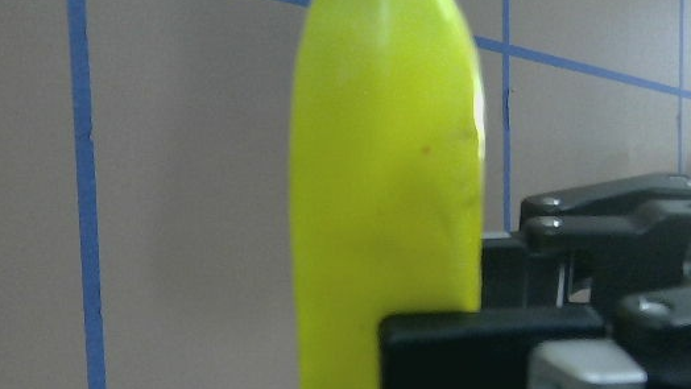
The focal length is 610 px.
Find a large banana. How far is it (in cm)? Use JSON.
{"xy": [387, 118], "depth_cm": 11.0}
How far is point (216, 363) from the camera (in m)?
0.397
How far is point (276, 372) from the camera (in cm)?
42.7
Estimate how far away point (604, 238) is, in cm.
13.5
